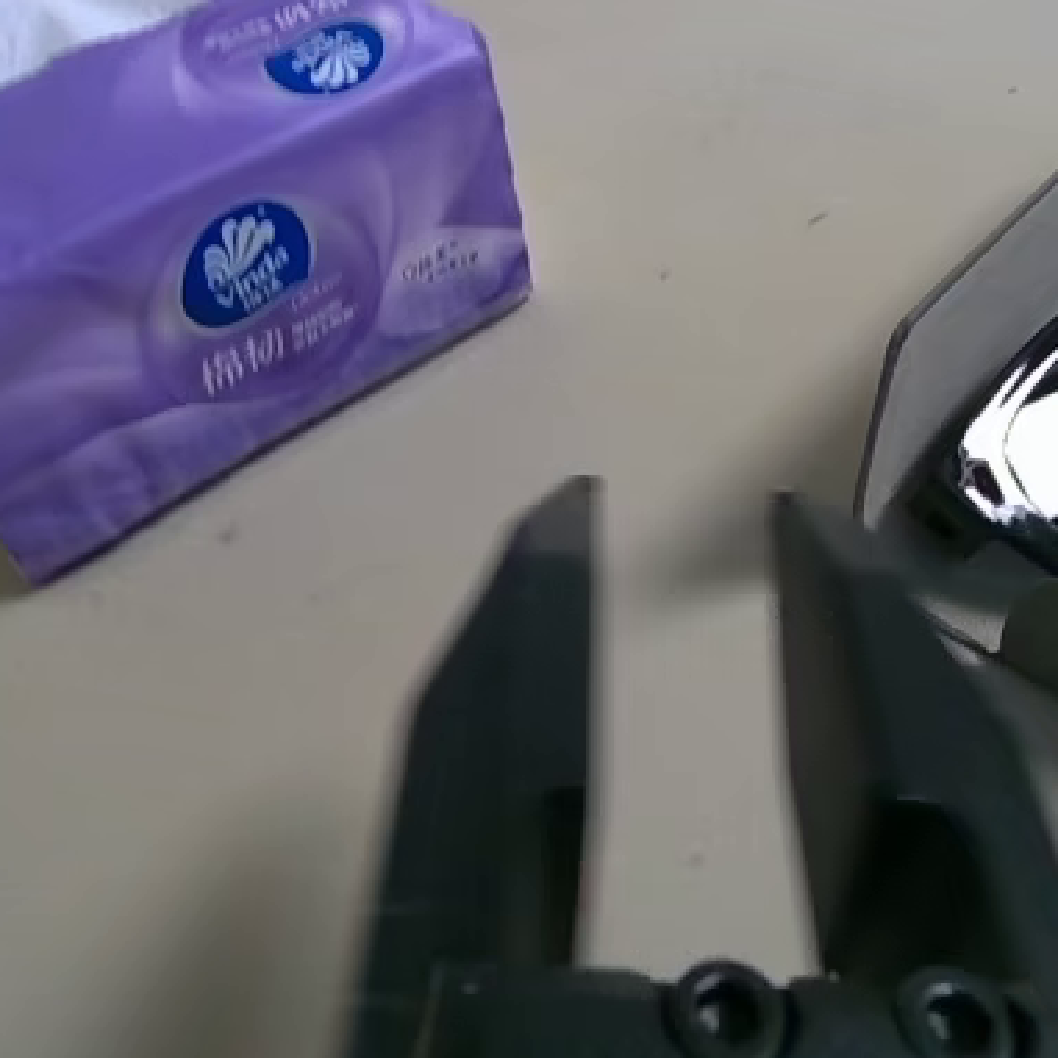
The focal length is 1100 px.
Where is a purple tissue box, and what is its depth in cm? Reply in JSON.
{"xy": [126, 267], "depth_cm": 18.0}
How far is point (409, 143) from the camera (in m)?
0.20
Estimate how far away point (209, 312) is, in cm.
19.4
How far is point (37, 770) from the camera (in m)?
0.18
